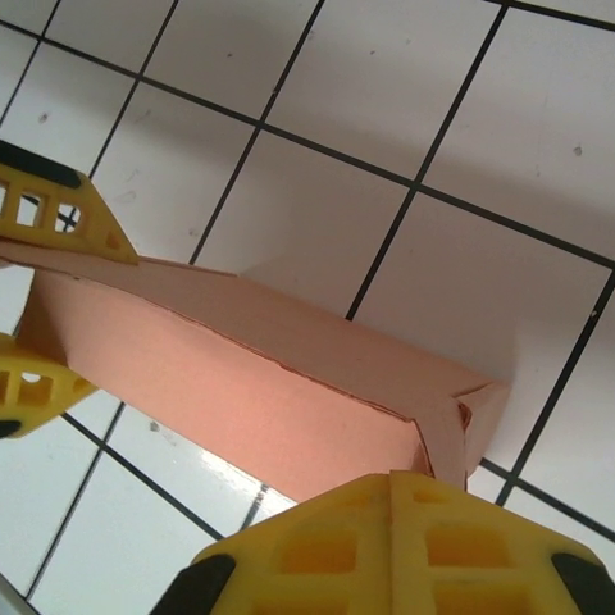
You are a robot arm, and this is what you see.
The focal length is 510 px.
Follow the gripper's pointing line: does it get within 2 in of the box at pixel (x=250, y=372)? yes
Would the gripper still be short of the box at pixel (x=250, y=372) after advancing 4 in in the direction it points? no
